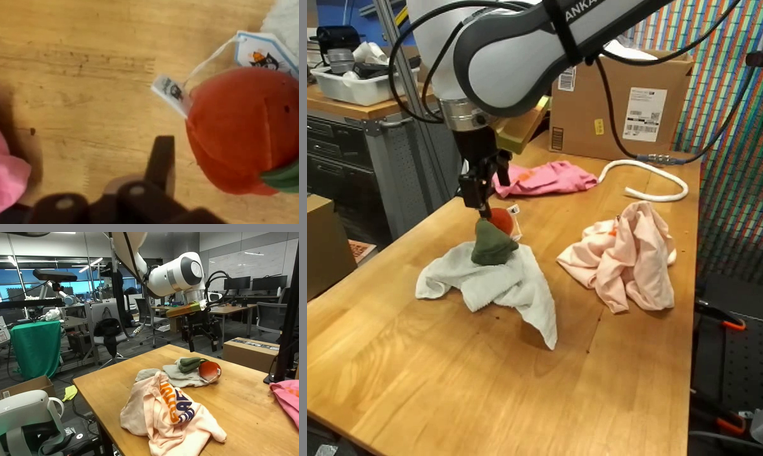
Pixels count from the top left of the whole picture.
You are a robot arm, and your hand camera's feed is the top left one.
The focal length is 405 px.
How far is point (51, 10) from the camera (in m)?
0.299
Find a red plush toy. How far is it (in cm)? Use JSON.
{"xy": [250, 125], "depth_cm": 19.3}
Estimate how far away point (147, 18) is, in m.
0.283
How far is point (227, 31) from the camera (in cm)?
27.1
